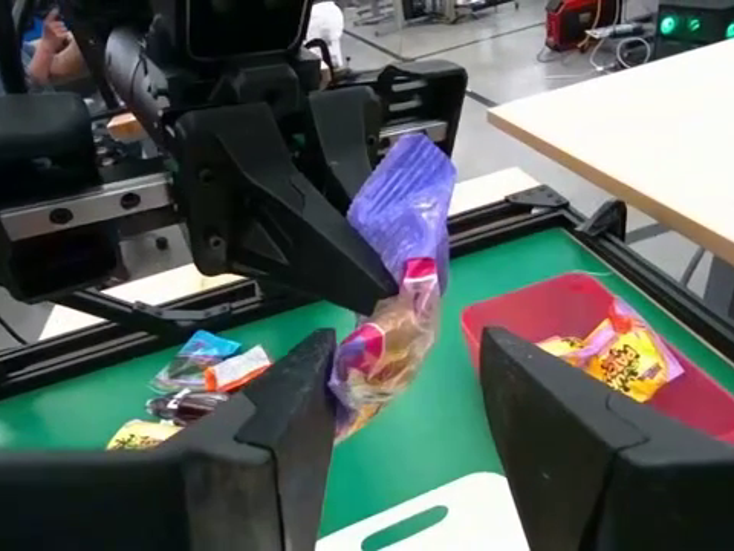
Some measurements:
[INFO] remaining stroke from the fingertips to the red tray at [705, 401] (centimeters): 19.1
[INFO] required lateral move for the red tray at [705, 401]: right
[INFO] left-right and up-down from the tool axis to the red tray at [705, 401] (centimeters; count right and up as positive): (22.7, -14.4)
